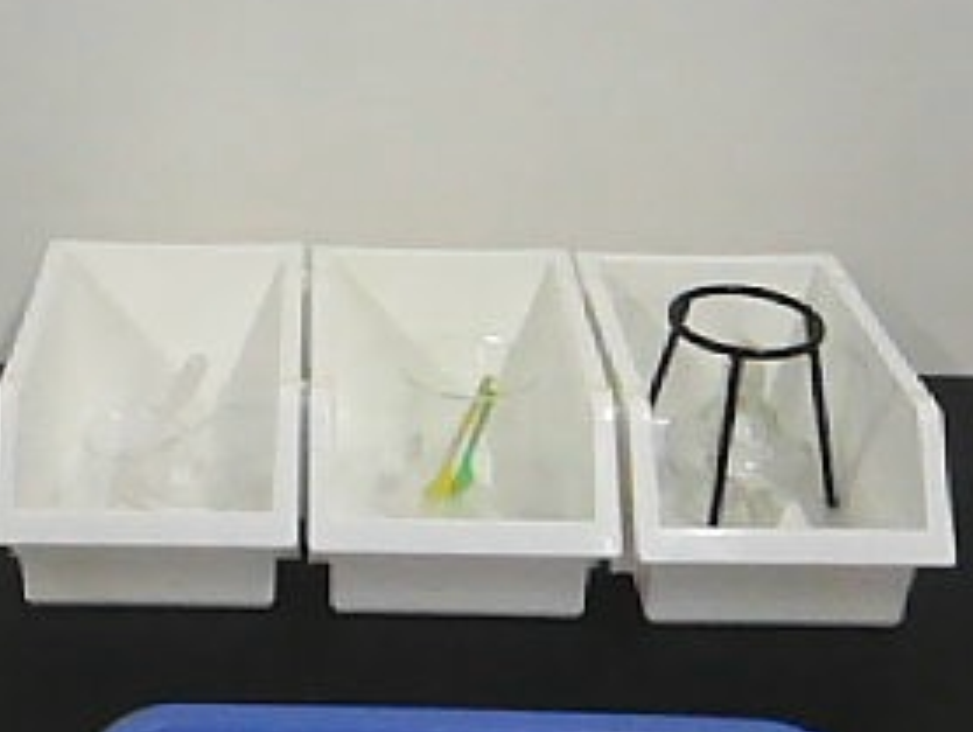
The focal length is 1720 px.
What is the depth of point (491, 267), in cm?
104.6
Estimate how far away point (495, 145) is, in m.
1.087
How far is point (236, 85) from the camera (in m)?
1.076
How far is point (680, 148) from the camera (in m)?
1.083
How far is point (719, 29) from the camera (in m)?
1.053
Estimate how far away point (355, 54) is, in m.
1.070
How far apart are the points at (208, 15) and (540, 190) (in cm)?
23.8
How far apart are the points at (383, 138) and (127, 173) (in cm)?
16.5
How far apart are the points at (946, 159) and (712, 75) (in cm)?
16.9
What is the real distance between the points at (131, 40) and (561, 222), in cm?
29.7
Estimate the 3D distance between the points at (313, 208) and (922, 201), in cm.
39.2
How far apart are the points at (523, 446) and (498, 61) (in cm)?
23.9
